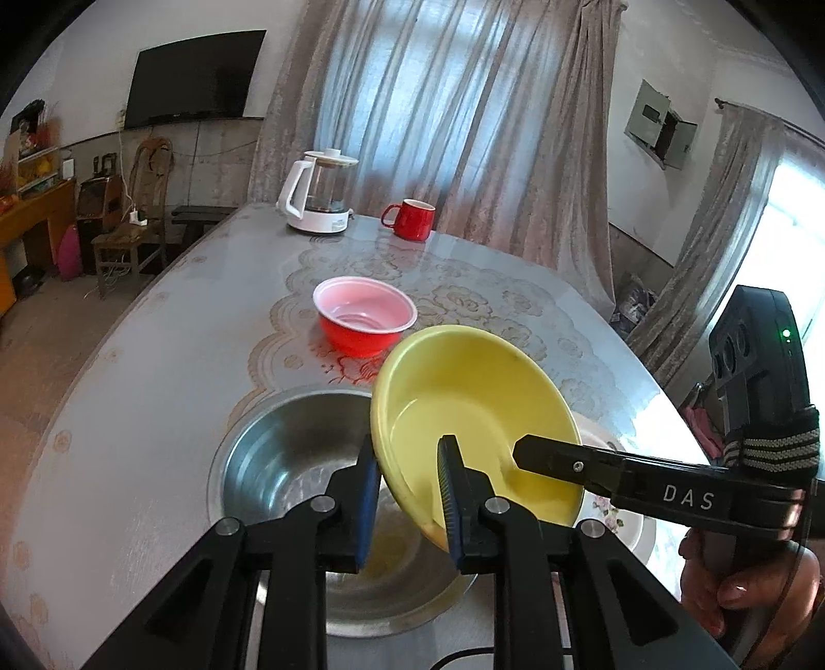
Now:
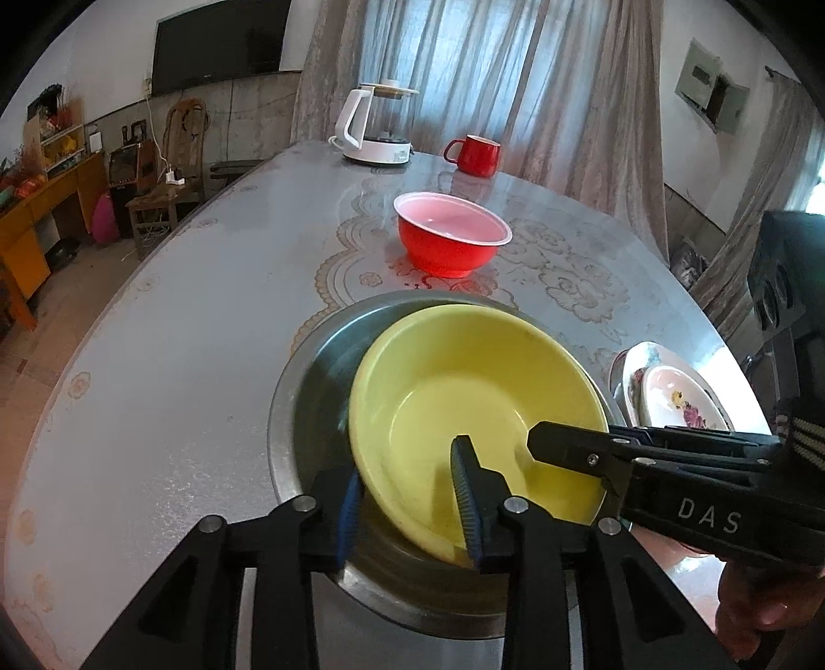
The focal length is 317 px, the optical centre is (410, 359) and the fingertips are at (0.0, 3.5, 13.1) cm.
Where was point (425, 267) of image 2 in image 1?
[341, 348]
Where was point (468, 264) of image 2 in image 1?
[377, 347]
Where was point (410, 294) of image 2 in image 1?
[318, 385]
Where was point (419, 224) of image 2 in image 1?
[330, 316]
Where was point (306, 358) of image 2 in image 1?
[231, 442]
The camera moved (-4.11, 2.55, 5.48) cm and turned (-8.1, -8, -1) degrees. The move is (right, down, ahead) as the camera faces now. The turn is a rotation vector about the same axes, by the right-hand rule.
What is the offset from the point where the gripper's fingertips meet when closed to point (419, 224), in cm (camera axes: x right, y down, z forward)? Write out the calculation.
Same point in image 1: (330, 316)
Lens distortion: too large to triangulate
Depth by eye ≈ 24.5 cm
Right of the camera ≈ 0.7 cm
Down from the camera ≈ -11.1 cm
From the fingertips = (right, down, depth) - fingertips = (0.7, -11.1, 24.5) - (0.0, 3.5, 13.1) = (0.7, -14.6, 11.4) cm
Between the fingers? no
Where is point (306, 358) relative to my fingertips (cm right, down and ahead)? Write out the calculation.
Same point in image 1: (231, 442)
Lens distortion: too large to triangulate
Depth by eye ≈ 13.4 cm
Right of the camera ≈ -4.6 cm
Down from the camera ≈ 0.0 cm
From the fingertips = (right, down, depth) - fingertips = (-4.6, 0.0, 13.4) - (0.0, 3.5, 13.1) = (-4.6, -3.5, 0.3) cm
Between the fingers? no
